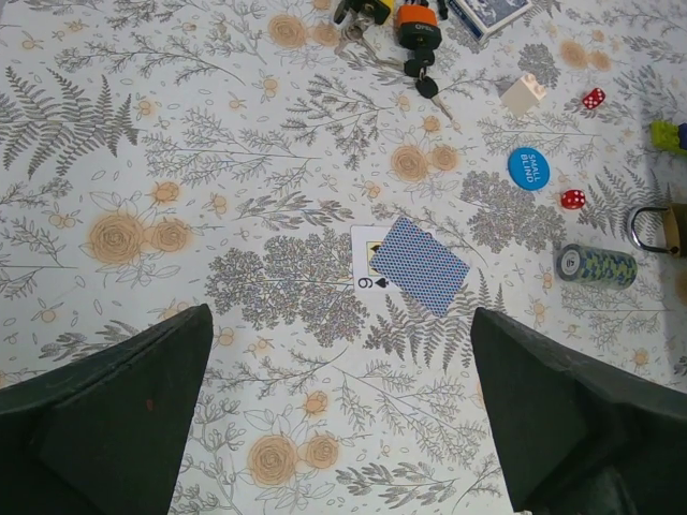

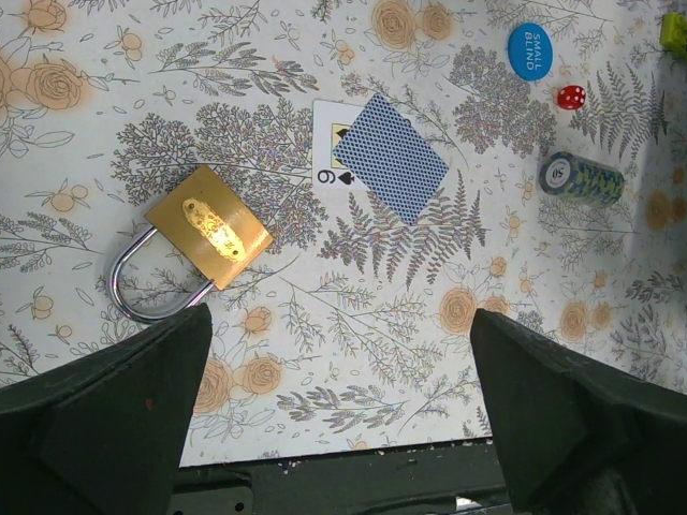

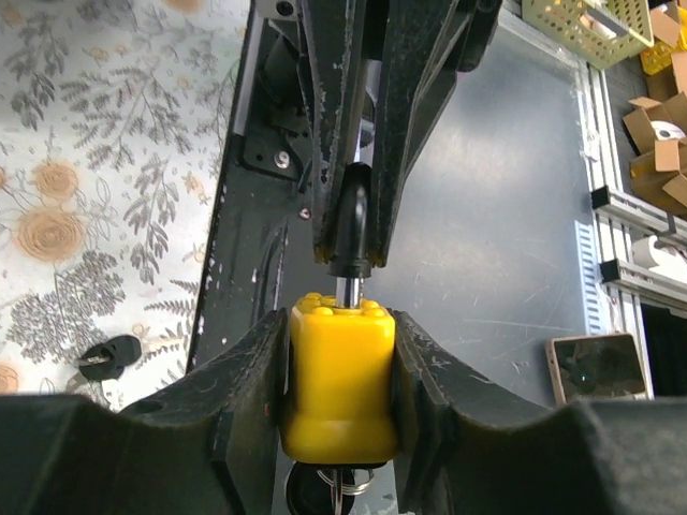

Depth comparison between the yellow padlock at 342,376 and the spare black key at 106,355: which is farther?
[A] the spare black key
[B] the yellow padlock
A
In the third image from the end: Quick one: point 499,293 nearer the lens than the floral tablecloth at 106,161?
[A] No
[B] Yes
A
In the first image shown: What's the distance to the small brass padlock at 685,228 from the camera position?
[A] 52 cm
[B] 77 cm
A
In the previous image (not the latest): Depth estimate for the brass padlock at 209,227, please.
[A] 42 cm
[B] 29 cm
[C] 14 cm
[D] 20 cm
B
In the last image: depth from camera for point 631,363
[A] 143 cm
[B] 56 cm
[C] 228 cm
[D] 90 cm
B
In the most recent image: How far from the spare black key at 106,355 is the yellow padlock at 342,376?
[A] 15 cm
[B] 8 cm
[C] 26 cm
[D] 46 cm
C
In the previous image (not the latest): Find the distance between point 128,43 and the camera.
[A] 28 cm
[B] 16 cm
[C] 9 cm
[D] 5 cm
A
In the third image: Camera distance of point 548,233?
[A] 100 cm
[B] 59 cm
B
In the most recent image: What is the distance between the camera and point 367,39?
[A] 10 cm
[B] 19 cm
A
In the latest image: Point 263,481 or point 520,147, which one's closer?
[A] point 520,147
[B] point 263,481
B
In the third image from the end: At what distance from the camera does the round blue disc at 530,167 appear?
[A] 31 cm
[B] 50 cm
B
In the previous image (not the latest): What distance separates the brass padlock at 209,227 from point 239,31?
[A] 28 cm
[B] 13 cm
B
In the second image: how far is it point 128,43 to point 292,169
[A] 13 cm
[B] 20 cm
A
